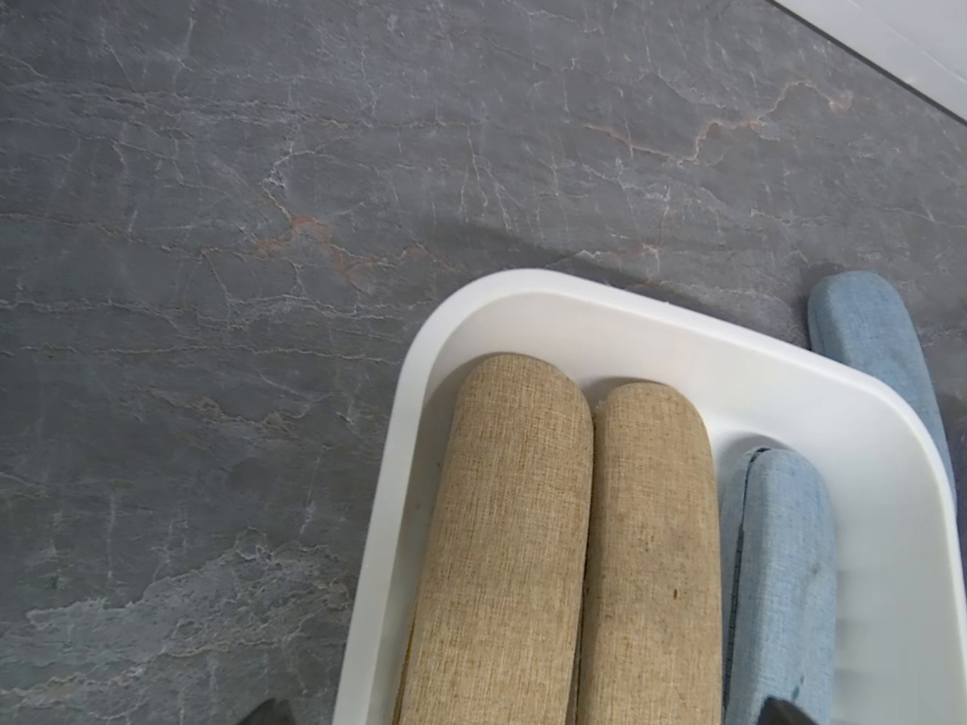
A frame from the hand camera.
> Is the white storage bin at pixel 762,389 within 37 centimetres of the gripper's fingertips in a straight line? Write 1 for yes and 0 for no.
1
> In this gripper-camera shot, is the blue fabric case at pixel 777,521 positioned more than 8.6 centimetres from the fingertips, measured point to point? Write 1 for yes and 0 for no.
1
